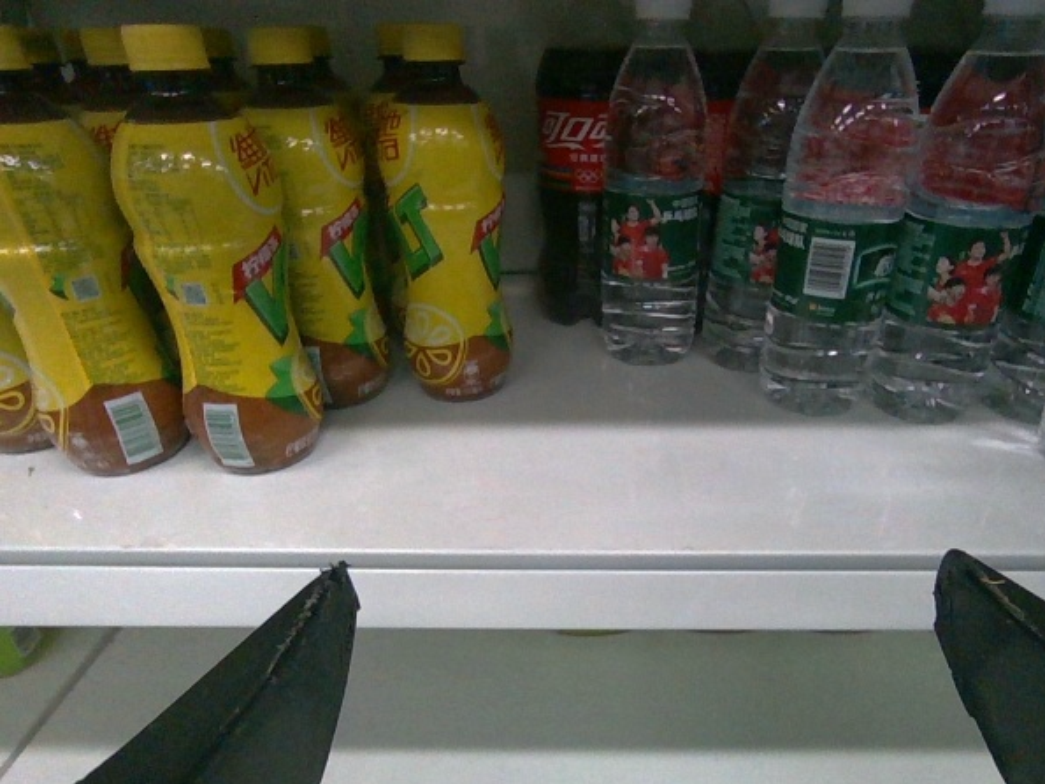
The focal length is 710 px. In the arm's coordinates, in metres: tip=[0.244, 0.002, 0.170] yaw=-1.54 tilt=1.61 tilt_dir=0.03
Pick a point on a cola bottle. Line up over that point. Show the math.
Cola bottle: pixel (573, 194)
Spot straight below the gripper: below the picture
Offset right in the picture ≈ -0.007 m
Offset up in the picture ≈ 0.424 m
Picture right, in the arm's axes = (cos(yaw), sin(yaw)) = (cos(-1.54), sin(-1.54)) = (0.031, -1.000)
Picture up, in the arm's axes = (-sin(yaw), cos(yaw)) = (1.000, 0.031)
Move = offset right × picture right + offset up × picture up = -0.007 × (0.031, -1.000) + 0.424 × (1.000, 0.031) = (0.424, 0.020) m
Target = tip + move = (0.244, 0.002) + (0.424, 0.020) = (0.668, 0.022) m
Distance to move = √(0.424² + 0.020²) = 0.424 m
Lined up before the move (within 0.02 m)? 0.424 ≥ 0.02, so no
